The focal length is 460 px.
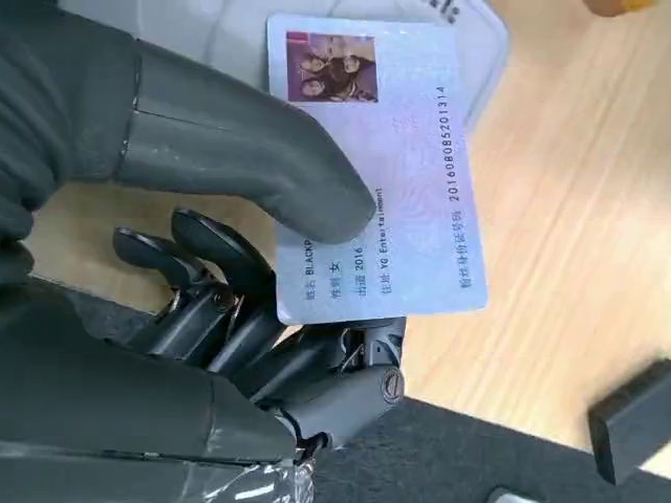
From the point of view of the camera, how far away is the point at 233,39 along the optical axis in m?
0.141

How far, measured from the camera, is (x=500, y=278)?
0.206 meters

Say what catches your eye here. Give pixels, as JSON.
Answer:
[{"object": "card", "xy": [392, 177]}]

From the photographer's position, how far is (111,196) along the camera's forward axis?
148mm

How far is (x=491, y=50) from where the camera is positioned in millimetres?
174

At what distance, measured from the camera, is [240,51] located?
14.3 centimetres

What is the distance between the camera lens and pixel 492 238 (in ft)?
0.649
